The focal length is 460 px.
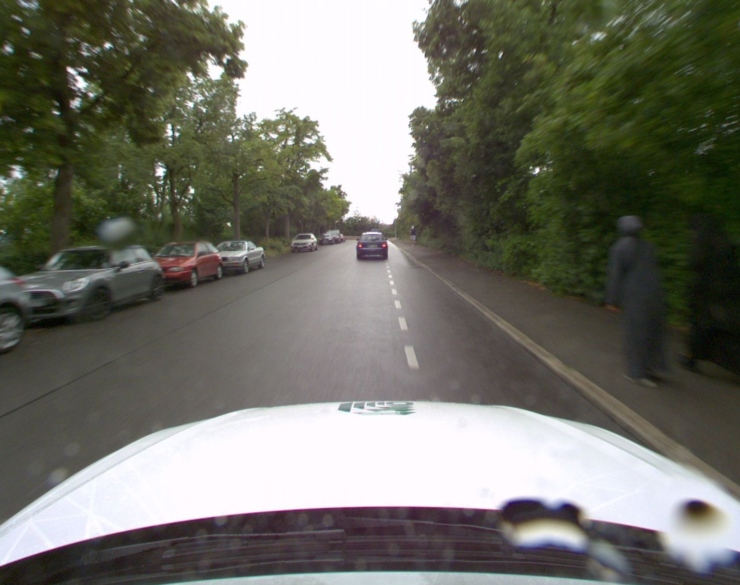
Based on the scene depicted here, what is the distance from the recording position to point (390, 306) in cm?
944

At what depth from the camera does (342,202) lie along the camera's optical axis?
235ft

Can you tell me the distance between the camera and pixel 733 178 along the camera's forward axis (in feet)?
18.0

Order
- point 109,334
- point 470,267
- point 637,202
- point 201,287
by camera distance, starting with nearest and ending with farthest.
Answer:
point 637,202 < point 109,334 < point 201,287 < point 470,267

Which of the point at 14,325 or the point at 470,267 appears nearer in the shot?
the point at 14,325

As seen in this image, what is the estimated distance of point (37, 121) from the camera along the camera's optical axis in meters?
9.74

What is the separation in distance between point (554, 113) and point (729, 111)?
251 cm

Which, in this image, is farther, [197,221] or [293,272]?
[197,221]

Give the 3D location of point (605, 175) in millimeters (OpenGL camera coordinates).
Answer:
(3927, 1931, -7477)

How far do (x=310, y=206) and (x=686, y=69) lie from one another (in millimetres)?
47967

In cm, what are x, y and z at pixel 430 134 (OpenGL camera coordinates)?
(223, 581, -1644)

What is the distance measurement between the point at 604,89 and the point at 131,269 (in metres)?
9.60

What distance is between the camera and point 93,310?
8.86 meters

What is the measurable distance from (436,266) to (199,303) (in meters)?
10.5

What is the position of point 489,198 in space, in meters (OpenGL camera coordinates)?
(4.01, 3.14, -15.11)

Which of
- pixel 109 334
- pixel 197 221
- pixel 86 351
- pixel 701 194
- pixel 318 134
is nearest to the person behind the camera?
pixel 701 194

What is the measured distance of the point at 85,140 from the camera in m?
11.6

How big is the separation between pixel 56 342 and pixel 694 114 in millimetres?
9435

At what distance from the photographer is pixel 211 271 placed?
15621 millimetres

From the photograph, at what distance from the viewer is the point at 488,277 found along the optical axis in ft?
44.2

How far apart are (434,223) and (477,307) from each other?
63.0ft

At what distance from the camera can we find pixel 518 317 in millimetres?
7635

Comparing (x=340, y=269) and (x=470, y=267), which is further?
(x=340, y=269)
